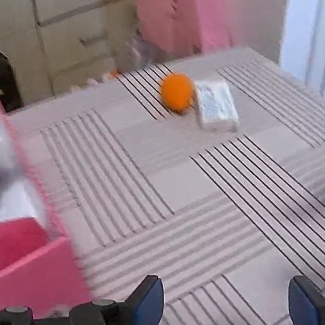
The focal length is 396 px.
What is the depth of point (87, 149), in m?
0.421
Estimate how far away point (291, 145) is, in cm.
43.9
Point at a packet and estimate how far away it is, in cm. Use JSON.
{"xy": [216, 107], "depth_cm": 45.0}
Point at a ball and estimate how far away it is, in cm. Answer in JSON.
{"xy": [176, 91], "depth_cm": 45.7}
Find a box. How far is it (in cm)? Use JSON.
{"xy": [48, 273], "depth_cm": 20.3}
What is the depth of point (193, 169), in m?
0.407
